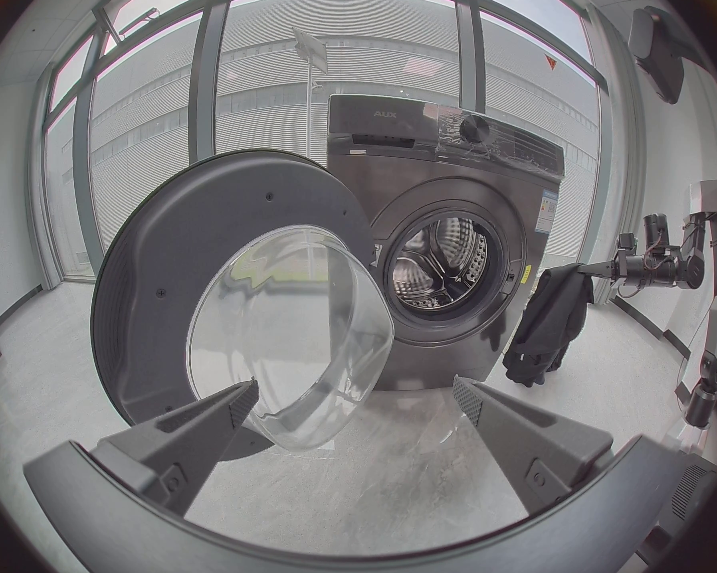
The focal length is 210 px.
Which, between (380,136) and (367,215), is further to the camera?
(367,215)

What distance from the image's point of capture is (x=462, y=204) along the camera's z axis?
410 mm

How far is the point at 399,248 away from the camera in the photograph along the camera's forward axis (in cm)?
45.1

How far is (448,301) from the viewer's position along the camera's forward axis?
2.048 feet

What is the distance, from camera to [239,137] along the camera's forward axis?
914 mm

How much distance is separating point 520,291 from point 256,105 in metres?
1.512

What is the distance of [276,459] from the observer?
459 mm

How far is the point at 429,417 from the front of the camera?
60.7 cm

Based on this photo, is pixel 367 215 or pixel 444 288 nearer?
pixel 367 215

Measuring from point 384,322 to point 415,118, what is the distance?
0.382m

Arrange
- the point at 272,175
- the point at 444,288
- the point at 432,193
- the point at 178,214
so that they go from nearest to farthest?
the point at 178,214, the point at 272,175, the point at 432,193, the point at 444,288

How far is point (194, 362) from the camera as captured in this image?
15.9 centimetres

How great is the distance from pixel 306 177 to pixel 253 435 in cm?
34.1

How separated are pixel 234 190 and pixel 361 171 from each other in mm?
287

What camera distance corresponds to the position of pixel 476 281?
584 millimetres

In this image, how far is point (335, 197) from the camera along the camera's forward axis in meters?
0.261

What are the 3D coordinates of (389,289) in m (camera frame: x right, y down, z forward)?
(0.076, 0.008, 0.501)

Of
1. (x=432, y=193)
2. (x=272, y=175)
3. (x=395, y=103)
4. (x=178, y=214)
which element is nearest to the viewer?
(x=178, y=214)

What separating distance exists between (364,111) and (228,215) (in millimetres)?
334

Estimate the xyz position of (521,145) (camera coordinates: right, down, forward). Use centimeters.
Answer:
(36.6, -30.8, 32.7)

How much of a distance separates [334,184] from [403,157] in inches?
7.79

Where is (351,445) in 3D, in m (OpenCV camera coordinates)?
(-0.016, 0.469, 0.525)

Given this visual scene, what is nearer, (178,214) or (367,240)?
(178,214)
